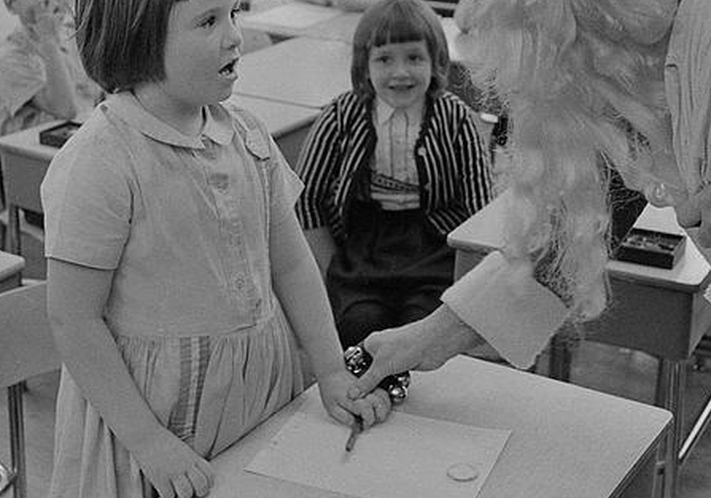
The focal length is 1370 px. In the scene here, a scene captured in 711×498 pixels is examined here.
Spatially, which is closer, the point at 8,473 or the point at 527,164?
the point at 527,164

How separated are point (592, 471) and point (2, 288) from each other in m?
1.28

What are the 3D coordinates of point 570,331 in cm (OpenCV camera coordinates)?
(37, 14, 240)

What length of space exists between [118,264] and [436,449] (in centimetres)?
48

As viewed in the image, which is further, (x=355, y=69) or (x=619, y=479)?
(x=355, y=69)

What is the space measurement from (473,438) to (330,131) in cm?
140

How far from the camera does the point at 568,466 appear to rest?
1.76 metres

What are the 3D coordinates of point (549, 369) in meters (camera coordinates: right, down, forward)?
(0.41, 0.26, 2.93)

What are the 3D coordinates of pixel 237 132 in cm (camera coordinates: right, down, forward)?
(-17, -17, 194)

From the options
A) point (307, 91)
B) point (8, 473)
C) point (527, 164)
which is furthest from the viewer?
point (307, 91)

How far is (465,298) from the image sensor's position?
178 cm

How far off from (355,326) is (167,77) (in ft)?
4.43

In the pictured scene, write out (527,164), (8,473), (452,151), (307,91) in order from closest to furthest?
(527,164), (8,473), (452,151), (307,91)

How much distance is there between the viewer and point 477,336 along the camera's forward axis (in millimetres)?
1810

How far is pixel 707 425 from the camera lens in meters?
3.35

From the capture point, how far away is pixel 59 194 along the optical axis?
1773 mm

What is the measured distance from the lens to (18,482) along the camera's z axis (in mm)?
2460

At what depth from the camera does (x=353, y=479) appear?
1722 mm

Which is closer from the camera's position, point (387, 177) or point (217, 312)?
point (217, 312)

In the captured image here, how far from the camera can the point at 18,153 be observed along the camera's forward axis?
3396 millimetres

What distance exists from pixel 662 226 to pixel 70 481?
4.79 ft

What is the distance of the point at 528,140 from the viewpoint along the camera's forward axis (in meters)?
1.59

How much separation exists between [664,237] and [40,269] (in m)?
2.05
